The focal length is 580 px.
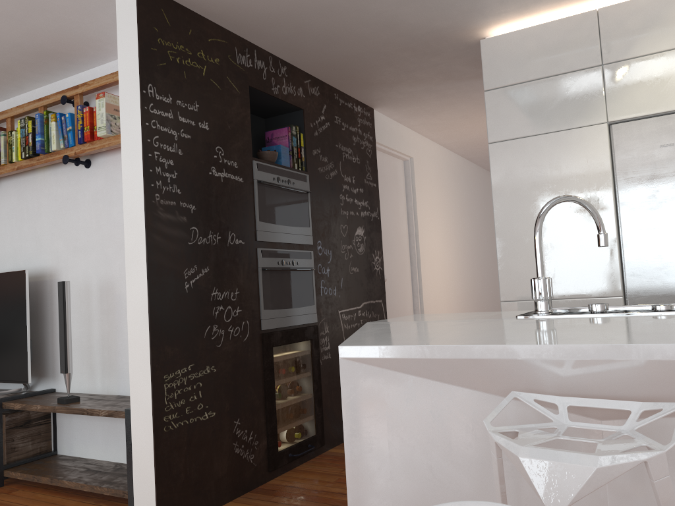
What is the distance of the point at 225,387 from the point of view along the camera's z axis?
9.77ft

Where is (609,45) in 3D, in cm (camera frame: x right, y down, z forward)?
(143, -110, 308)

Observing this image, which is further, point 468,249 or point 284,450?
point 468,249

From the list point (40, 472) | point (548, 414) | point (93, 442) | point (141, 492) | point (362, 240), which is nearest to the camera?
point (548, 414)

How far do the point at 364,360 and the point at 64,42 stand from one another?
9.01 feet

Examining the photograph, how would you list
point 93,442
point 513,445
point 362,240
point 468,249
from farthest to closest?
point 468,249 > point 362,240 > point 93,442 > point 513,445

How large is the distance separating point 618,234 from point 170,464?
251 centimetres

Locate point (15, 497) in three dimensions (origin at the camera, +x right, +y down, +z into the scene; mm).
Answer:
(-1766, 1343, 3205)

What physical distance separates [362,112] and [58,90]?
2.18 meters

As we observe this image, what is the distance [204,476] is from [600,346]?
211cm

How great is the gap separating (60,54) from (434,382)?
10.0 ft

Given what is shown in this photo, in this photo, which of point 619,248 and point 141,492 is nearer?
point 141,492

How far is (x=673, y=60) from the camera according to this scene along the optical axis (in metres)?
2.93

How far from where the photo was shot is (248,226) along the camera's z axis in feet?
10.7

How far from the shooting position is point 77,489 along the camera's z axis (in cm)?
310

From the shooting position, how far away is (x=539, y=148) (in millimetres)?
3242

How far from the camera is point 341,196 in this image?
422 cm

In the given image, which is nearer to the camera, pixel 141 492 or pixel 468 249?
pixel 141 492

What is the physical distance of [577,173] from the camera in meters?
3.14

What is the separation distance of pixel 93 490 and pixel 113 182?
174 centimetres

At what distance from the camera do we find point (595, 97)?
3.11 meters

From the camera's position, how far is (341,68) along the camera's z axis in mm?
3903

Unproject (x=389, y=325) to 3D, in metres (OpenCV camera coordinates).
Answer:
(0.18, 0.25, 2.01)
